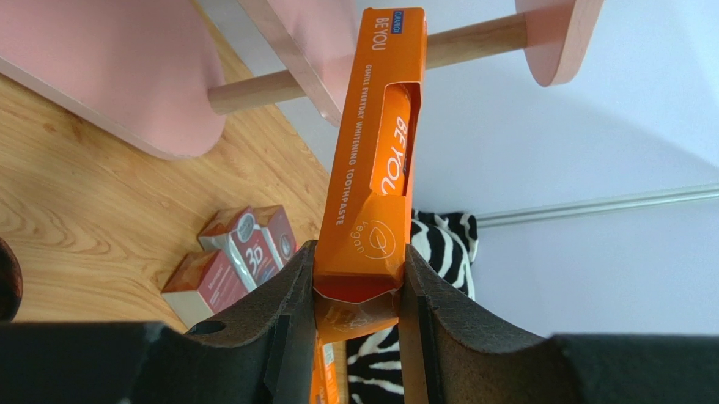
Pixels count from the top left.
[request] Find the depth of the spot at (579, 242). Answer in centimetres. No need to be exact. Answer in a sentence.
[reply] The spot at (579, 242) appears at a camera distance of 98 centimetres.
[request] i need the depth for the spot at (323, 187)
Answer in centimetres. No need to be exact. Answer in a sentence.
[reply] Measured from the camera, the spot at (323, 187) is 81 centimetres away.
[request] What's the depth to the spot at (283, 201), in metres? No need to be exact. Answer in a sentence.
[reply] The camera sees the spot at (283, 201) at a depth of 0.62 metres.
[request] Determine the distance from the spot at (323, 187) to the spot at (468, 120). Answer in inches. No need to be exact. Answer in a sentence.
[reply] Going straight from the spot at (323, 187) to the spot at (468, 120) covers 12 inches.
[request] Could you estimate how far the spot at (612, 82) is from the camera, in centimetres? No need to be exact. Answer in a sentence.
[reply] From where the picture was taken, the spot at (612, 82) is about 62 centimetres away.
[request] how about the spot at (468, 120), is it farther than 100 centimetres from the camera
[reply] No.
